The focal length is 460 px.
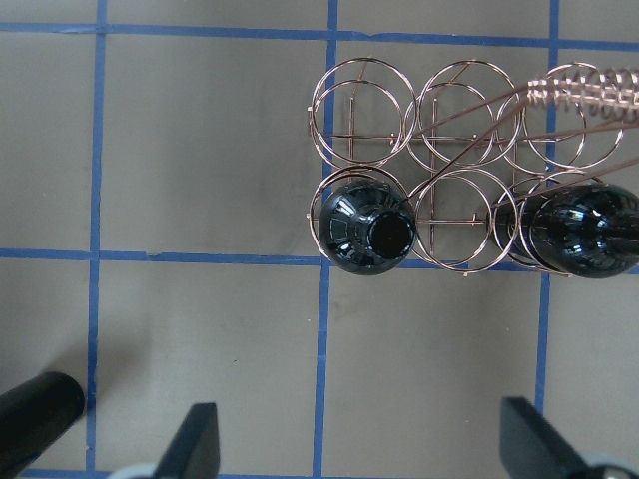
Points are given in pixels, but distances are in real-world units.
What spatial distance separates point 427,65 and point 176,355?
408 mm

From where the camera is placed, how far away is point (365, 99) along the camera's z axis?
488 mm

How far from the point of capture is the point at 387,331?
494 millimetres

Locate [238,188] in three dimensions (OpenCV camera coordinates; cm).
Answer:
(-9.2, -5.1, 48.8)

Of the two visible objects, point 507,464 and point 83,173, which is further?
point 83,173

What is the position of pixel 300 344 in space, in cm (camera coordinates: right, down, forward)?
(-2.7, 11.6, 49.3)

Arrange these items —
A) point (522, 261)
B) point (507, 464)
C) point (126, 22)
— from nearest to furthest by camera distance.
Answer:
point (507, 464) < point (522, 261) < point (126, 22)

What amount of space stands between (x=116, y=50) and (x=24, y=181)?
16.8cm

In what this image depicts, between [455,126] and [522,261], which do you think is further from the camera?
[455,126]

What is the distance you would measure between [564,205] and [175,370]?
0.406 meters

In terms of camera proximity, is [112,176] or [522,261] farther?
[112,176]

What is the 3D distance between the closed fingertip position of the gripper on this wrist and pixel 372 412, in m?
0.363

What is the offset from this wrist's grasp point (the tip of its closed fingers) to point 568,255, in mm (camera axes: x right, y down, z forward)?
(166, -46, 176)

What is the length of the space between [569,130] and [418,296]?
0.241m

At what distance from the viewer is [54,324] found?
1.605ft

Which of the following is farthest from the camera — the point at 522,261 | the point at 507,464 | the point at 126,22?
the point at 126,22

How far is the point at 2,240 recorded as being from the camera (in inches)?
19.11

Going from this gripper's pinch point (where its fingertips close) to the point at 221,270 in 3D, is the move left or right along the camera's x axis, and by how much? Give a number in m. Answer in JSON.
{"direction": "left", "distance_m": 0.122}

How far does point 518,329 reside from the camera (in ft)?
1.629

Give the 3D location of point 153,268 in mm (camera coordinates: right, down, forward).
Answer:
(-182, 34, 489)

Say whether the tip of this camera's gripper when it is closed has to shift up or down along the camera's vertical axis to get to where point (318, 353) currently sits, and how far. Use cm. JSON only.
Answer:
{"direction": "down", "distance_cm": 6.6}

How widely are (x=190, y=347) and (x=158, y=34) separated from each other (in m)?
0.332

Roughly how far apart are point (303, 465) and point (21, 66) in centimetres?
51.8

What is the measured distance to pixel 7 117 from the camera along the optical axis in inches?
18.96

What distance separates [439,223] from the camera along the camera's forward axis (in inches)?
19.22

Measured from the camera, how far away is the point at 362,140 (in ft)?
1.604

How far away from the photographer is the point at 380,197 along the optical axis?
1.043 feet
